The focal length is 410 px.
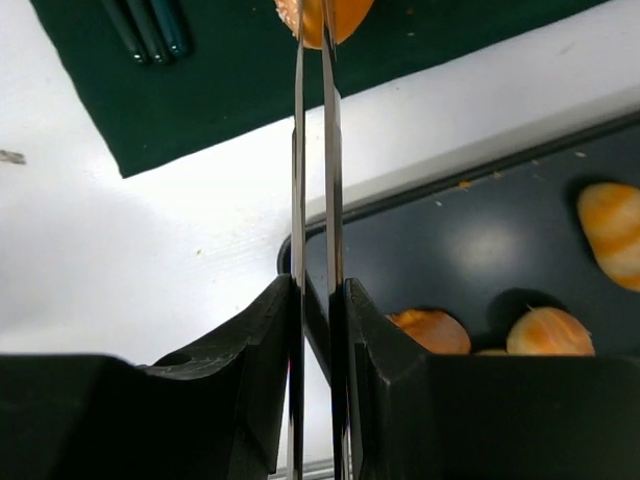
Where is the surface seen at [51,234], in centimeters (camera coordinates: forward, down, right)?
(36.8, -0.5, -23.8)

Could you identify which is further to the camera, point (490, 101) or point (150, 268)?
point (150, 268)

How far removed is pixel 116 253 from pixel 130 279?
0.027 m

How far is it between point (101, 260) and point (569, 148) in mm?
400

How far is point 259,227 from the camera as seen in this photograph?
0.345 m

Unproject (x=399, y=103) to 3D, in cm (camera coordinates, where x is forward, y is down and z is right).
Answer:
(29.8, -10.1, 5.9)

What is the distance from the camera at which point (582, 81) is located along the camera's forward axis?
0.280m

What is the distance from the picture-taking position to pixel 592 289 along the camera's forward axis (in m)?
0.335

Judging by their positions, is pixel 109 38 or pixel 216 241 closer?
pixel 109 38

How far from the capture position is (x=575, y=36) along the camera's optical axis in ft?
0.889

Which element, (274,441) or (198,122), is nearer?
(274,441)

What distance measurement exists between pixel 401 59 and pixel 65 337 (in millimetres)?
399

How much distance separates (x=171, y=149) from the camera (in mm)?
320

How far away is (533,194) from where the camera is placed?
12.26 inches

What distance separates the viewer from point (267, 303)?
0.378 feet

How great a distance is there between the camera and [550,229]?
320 mm

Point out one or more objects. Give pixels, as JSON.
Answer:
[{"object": "bread", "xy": [351, 7]}]

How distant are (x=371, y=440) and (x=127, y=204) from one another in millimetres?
338
